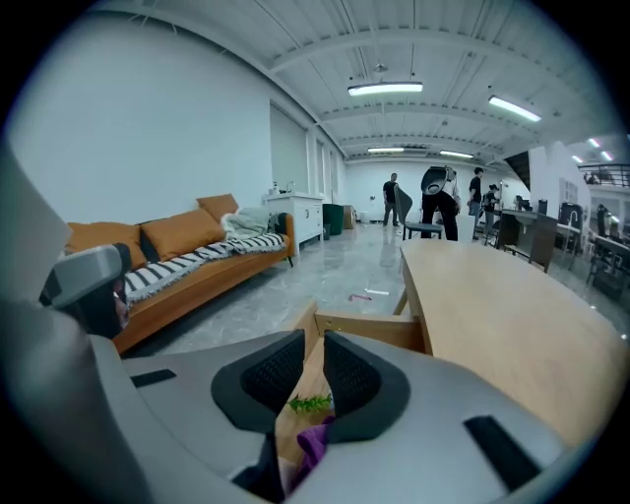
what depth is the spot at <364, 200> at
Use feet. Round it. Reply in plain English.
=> Close to 17 feet.
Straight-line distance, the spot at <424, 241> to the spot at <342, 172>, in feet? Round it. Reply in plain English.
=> Looks like 17 feet.
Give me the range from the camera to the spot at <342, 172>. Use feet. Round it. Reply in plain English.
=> 16 feet from the camera.
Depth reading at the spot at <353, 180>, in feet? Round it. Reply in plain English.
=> The camera is 16 feet from the spot at <353, 180>.
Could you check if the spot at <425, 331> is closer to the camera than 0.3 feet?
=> No
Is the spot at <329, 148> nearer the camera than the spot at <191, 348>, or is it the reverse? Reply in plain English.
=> The spot at <191, 348> is nearer the lens.
